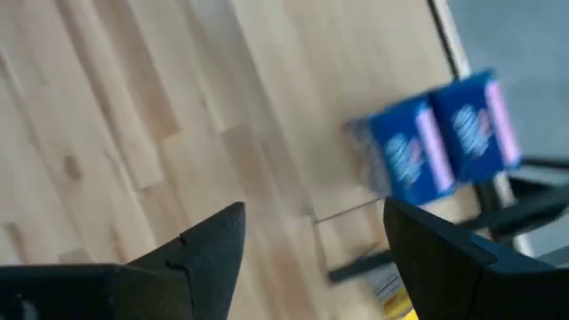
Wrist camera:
### I'd like the real length of the blue carton at (x=468, y=105), please.
Roughly 6.8 cm at its longest.

### Would a ruler show the blue carton at (x=468, y=105) as wider than 7 cm?
nope

